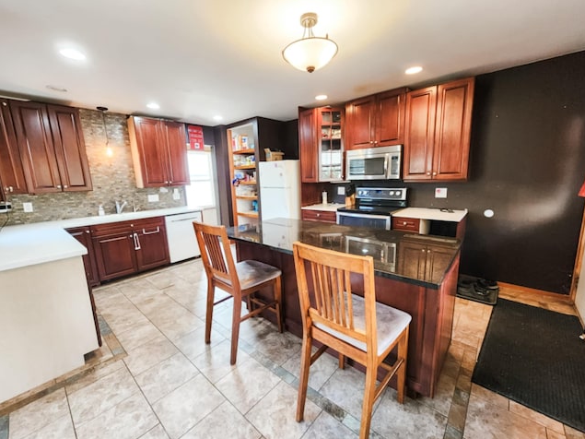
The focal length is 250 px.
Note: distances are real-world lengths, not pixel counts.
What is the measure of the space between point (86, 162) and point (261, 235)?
298 centimetres

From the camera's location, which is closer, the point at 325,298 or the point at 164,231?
the point at 325,298

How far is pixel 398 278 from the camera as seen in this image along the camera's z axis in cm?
119

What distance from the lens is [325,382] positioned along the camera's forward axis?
1640 mm

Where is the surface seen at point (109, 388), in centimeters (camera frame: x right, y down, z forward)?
(-123, 113, 167)

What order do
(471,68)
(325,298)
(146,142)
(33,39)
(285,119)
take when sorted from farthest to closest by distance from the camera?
(285,119) → (146,142) → (471,68) → (33,39) → (325,298)

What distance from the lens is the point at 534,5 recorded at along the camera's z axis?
158cm

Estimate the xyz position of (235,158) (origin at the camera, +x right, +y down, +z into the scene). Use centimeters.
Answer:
(-114, -122, 496)

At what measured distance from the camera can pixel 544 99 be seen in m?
2.49

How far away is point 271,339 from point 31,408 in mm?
1549

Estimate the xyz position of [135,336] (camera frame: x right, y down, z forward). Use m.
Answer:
(-1.40, 1.04, 2.22)

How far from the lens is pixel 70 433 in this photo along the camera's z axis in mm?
1376

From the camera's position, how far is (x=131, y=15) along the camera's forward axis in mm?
1567

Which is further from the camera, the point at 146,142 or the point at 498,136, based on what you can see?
the point at 146,142

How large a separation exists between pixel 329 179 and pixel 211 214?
268 centimetres

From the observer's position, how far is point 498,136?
2.74 meters

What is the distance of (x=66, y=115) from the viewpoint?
3.15 metres

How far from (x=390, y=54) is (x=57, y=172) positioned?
13.2ft

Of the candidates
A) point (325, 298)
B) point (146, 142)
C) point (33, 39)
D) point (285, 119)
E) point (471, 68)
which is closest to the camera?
point (325, 298)

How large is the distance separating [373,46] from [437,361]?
2.33 metres

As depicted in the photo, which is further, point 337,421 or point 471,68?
point 471,68

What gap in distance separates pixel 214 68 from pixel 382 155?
218 centimetres

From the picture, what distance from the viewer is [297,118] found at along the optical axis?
4509 mm
